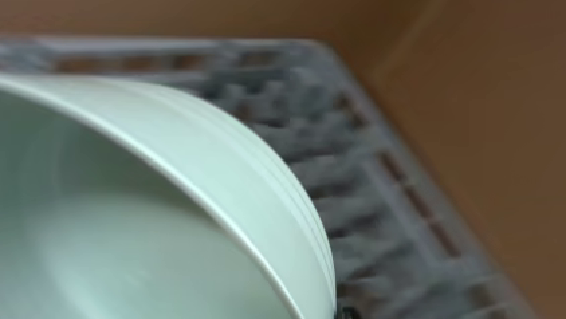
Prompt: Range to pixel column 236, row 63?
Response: About 0.511 meters.

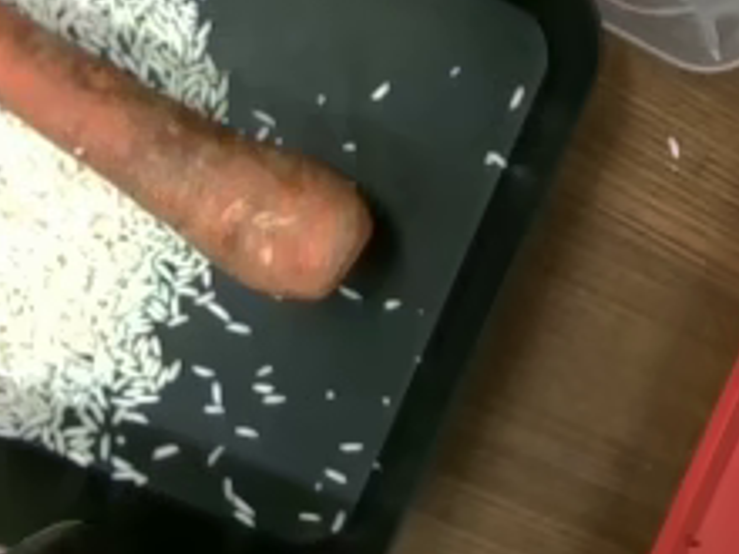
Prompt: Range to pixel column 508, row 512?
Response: About 0.325 meters.

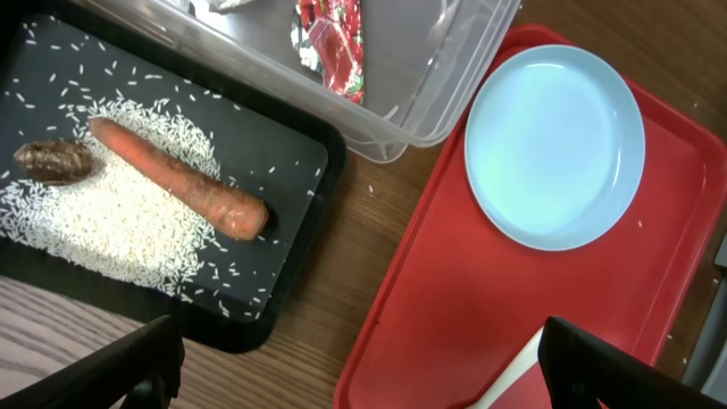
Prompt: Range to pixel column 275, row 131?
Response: About 0.304 meters.

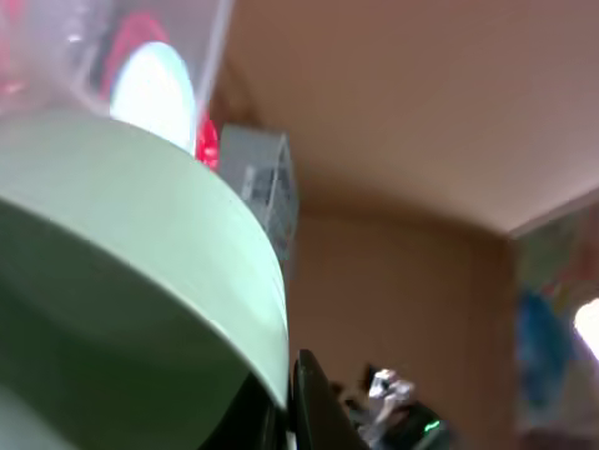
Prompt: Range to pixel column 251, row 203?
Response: About 0.636 meters.

